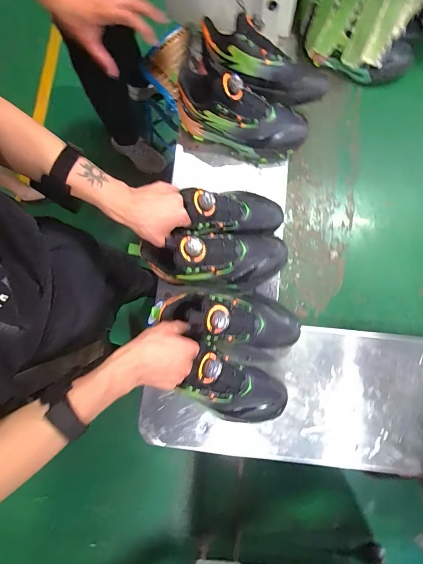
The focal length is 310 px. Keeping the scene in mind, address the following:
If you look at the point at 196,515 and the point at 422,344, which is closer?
the point at 422,344

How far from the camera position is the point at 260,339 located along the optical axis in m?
0.555

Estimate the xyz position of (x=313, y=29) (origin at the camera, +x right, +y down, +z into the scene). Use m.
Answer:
(0.219, -0.543, 0.638)

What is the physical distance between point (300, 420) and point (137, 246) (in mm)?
418

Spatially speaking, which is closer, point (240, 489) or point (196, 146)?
point (196, 146)

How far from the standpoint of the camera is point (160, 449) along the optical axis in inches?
54.00

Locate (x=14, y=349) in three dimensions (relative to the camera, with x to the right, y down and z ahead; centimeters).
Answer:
(-22.4, 7.6, 38.1)

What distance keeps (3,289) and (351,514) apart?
1.398 m

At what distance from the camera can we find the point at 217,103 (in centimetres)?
54.2

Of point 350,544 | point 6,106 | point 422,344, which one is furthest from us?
point 350,544

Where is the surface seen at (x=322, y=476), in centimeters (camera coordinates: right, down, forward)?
(42.8, 74.0, 120.6)

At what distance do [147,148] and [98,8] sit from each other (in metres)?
0.896

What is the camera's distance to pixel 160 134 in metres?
1.318

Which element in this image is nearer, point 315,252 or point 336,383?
point 336,383

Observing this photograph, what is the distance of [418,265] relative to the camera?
0.671 metres

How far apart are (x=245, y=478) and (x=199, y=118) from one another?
127.7 centimetres

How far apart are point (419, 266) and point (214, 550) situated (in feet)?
4.063

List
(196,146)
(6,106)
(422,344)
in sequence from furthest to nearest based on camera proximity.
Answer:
(196,146)
(422,344)
(6,106)

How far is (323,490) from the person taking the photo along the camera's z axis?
3.845ft

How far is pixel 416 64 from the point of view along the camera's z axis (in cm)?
64.9

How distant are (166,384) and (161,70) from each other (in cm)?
93.1

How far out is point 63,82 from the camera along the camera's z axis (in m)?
1.386

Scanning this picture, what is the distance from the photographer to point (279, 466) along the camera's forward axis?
1.262 meters
